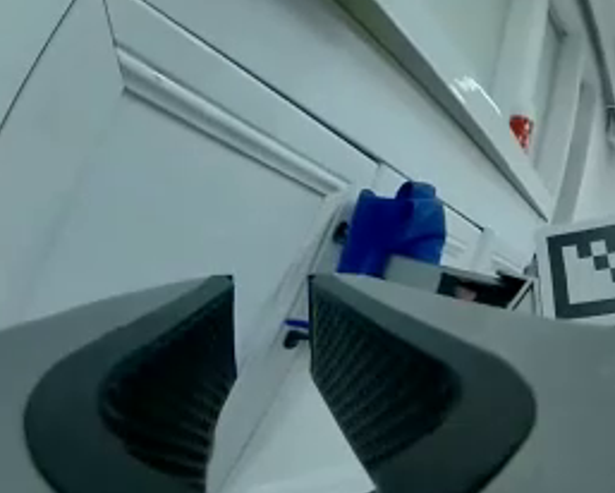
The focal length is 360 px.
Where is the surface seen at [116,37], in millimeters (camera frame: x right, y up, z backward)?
(-110, 111, -162)

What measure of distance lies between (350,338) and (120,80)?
0.593 ft

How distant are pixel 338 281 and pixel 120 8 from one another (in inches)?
7.28

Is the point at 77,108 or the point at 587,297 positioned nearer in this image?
the point at 77,108

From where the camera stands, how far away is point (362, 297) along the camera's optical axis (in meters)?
0.107

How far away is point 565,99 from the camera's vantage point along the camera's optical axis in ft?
7.831

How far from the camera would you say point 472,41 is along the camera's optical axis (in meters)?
1.521

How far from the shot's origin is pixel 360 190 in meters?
0.343

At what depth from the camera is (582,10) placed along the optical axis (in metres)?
2.075

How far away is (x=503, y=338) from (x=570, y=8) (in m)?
3.305

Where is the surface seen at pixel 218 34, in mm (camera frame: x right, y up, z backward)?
(-58, 133, -199)

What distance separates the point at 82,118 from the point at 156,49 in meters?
0.061

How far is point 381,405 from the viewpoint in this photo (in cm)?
10.0

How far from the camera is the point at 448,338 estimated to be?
83 mm

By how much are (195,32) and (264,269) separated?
0.194 m

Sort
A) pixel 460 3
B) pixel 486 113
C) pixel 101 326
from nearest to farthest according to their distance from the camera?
pixel 101 326 < pixel 486 113 < pixel 460 3

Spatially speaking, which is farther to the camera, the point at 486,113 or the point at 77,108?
the point at 486,113

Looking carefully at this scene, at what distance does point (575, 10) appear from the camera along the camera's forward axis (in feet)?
6.747

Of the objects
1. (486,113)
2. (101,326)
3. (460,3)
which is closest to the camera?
(101,326)

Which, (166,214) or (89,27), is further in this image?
(166,214)

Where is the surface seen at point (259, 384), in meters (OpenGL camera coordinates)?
(-0.043, -0.131, -0.357)

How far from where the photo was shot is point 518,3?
167.8 cm

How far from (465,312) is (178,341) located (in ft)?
0.234
